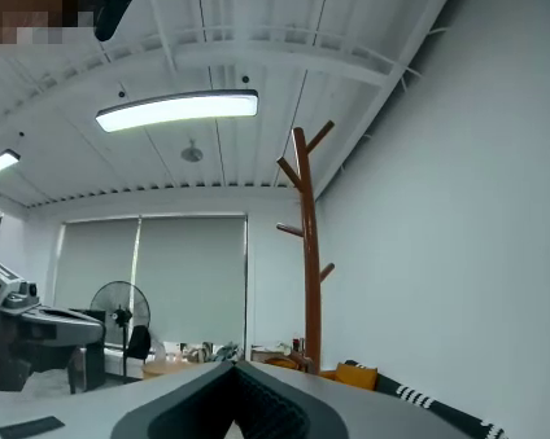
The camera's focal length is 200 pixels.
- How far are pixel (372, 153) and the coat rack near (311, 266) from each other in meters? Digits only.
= 1.81
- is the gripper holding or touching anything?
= nothing visible in its grip
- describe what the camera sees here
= A white-walled room seen from a low angle, with a wooden coat rack, a standing fan in front of covered windows, and a long lit ceiling light.
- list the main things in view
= coat rack, standing fan, ceiling light, window blinds, orange cushion, striped fabric
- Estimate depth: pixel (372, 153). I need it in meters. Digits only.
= 1.83
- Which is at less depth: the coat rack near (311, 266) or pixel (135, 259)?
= coat rack near (311, 266)
